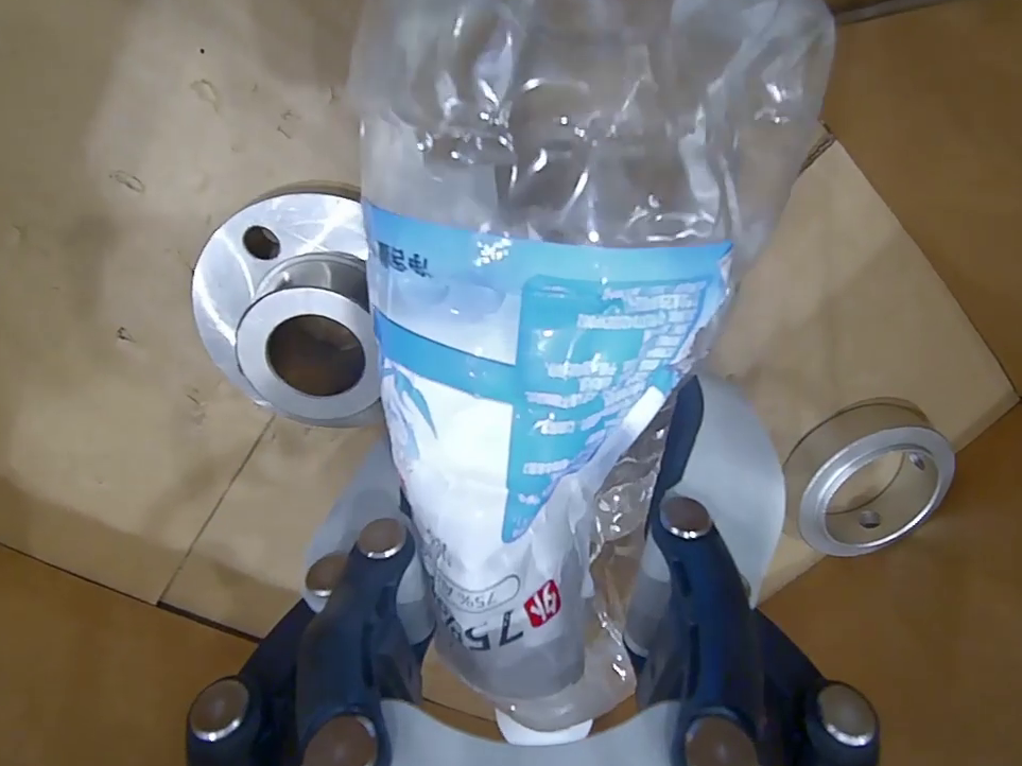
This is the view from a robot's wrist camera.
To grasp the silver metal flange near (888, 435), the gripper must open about 49 mm.
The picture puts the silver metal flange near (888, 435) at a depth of 149 mm.
